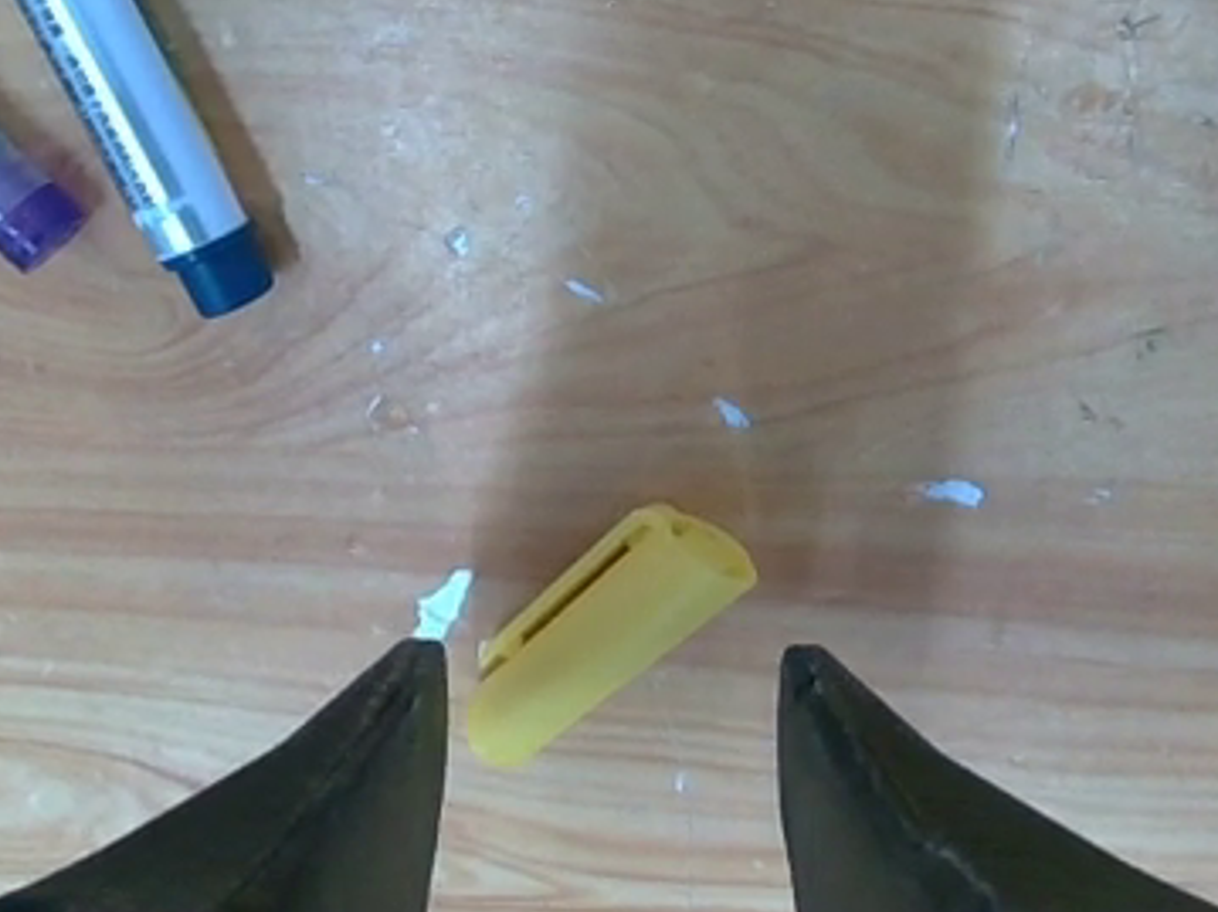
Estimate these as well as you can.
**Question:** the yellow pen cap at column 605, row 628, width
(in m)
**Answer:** 0.015 metres

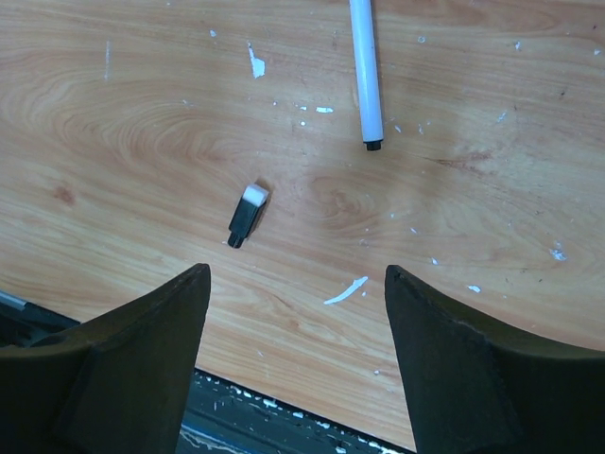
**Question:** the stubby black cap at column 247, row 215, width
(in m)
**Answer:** 0.016 metres

